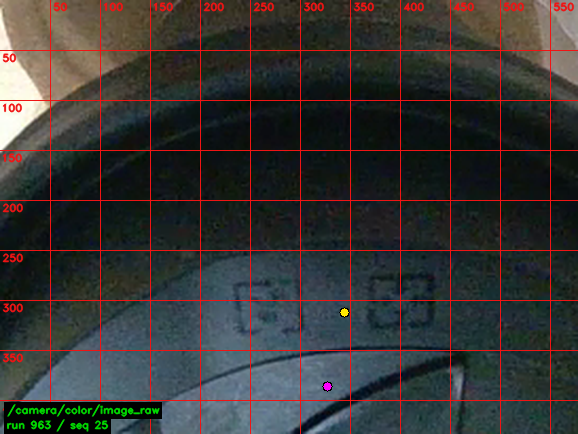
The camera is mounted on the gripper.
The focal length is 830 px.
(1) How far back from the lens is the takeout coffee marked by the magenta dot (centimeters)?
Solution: ~7.0 cm.
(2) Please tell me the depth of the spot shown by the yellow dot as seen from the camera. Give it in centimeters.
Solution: ~6.7 cm.
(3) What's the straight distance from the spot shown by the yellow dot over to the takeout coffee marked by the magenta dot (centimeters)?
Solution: ~0.7 cm.
